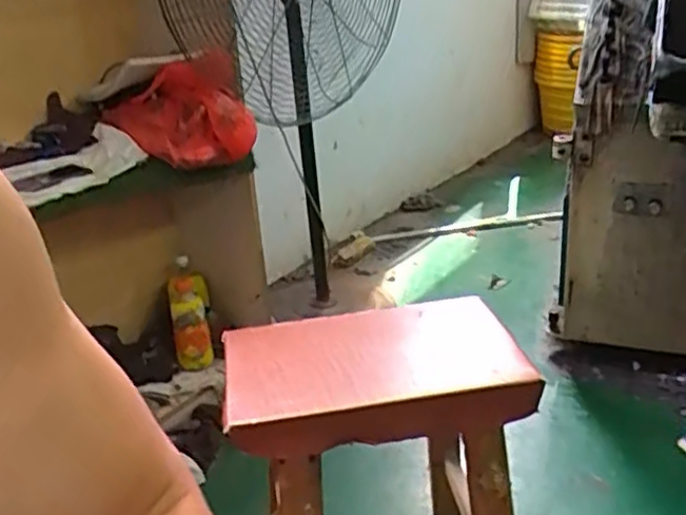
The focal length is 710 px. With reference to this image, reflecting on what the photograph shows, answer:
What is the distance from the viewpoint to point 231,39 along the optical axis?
1.52m

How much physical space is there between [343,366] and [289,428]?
0.12m

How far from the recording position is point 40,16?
175.4 cm

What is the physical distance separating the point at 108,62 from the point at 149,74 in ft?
0.61

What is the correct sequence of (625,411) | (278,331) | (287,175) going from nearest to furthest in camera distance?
(278,331), (625,411), (287,175)

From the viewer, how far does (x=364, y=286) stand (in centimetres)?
229.3

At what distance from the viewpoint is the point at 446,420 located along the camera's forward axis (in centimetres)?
81.0

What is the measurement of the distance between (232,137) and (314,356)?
685 mm

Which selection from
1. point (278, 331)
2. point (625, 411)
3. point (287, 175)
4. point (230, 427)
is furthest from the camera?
point (287, 175)

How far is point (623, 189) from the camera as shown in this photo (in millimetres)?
1612

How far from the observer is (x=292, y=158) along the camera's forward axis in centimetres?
193.4

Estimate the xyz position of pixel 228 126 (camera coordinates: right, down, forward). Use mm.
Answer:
(-231, -264, 1422)

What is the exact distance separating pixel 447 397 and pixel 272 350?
250 millimetres

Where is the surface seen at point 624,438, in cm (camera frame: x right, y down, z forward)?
(58.6, 37.7, 147.4)

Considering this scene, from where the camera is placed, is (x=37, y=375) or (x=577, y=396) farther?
(x=577, y=396)

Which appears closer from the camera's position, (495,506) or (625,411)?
(495,506)

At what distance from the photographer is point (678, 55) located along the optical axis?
1271 mm

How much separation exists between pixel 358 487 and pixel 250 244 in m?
0.65

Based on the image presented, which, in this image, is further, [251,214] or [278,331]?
[251,214]

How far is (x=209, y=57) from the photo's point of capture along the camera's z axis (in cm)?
143.8

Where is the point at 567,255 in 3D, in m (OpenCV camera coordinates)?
(0.558, -0.004, 1.757)

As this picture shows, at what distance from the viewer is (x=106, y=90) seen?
1628 millimetres

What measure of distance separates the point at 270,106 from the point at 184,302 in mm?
511
